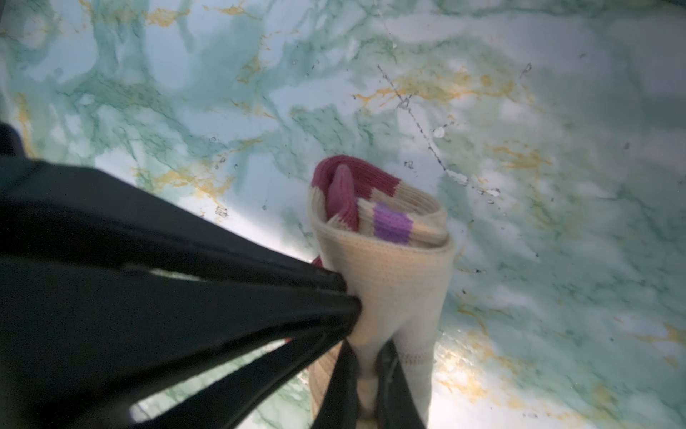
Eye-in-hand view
Of the spot at 496,197 and the spot at 187,112, the camera is closer to the spot at 496,197.
The distance from the spot at 212,197 to the spot at 187,112 is 5 cm.
In camera coordinates, the spot at 550,233 has a depth of 11 cm.
The estimated depth of the spot at 589,325 from the camera is 11 cm.
The camera is separated from the spot at 155,38 by 16 cm.
Along the camera's viewing axis, the spot at 212,197 is 15 cm out.
The camera sees the spot at 401,154 at a depth of 12 cm.
